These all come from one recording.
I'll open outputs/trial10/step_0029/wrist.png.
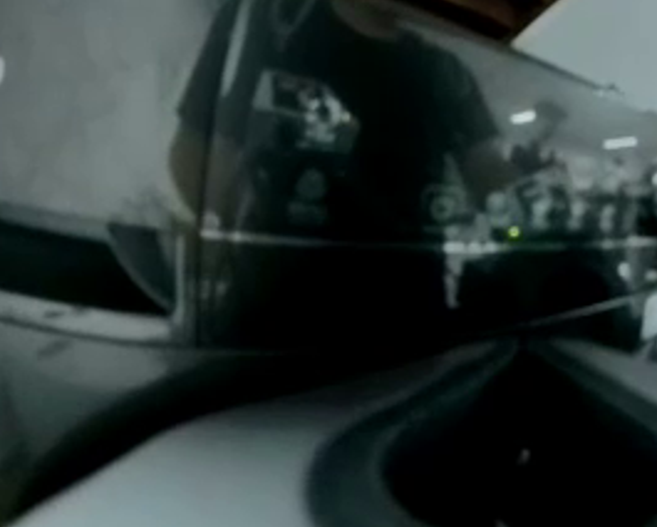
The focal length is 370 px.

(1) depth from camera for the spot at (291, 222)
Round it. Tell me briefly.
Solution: Close to 14 cm.
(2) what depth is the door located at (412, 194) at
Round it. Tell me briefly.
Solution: Depth: 14 cm.
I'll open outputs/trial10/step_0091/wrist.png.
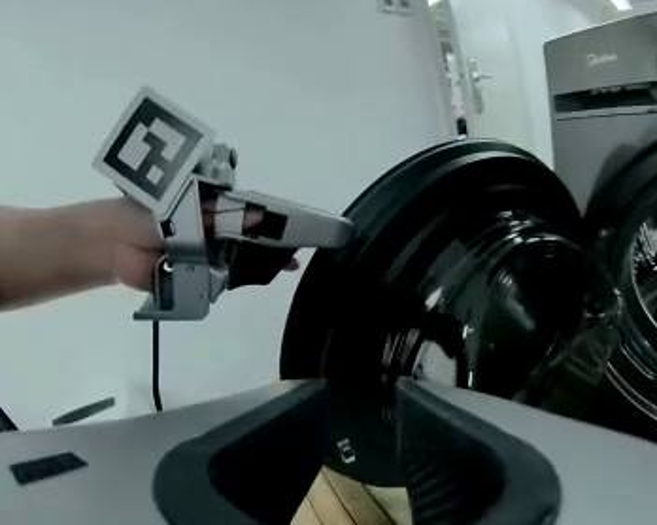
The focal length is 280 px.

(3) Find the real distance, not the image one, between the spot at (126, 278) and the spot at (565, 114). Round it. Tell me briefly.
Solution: About 59 cm.
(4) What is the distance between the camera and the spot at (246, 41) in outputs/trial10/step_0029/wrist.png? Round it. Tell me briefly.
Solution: Around 12 cm.
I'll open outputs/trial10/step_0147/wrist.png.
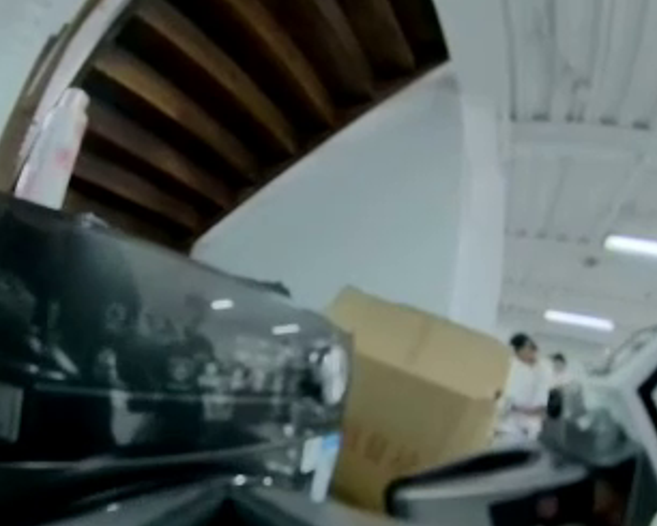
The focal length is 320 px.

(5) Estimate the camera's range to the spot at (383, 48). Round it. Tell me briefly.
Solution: 166 cm.
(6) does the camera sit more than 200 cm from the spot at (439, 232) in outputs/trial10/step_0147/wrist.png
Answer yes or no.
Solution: no
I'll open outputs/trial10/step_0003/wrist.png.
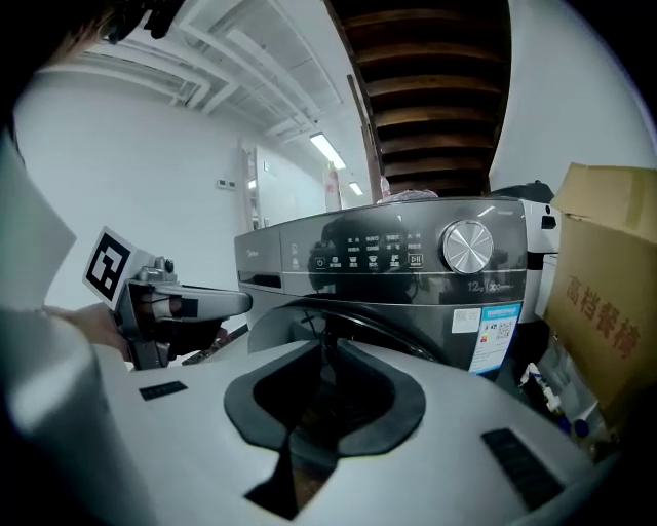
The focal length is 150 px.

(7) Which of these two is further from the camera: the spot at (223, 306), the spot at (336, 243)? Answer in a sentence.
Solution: I'd go with the spot at (336, 243).
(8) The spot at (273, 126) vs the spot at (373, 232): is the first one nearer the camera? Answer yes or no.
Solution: no
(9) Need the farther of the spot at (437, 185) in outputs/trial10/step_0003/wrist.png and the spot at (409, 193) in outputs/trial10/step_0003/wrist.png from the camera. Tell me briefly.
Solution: The spot at (437, 185) in outputs/trial10/step_0003/wrist.png.
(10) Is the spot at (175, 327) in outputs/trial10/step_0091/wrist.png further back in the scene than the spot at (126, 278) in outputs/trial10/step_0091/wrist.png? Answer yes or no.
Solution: yes
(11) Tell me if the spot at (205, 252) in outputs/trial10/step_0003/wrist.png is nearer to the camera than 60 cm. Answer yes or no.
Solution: no
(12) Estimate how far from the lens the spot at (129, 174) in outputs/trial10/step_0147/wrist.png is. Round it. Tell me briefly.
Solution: Somewhere near 157 cm.
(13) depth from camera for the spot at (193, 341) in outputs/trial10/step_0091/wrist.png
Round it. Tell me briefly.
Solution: Depth: 110 cm.
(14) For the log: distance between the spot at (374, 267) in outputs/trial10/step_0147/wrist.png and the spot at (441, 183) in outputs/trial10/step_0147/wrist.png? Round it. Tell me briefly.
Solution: Around 54 cm, point to point.
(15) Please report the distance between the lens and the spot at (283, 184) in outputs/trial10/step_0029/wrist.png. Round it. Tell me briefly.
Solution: 13 cm.
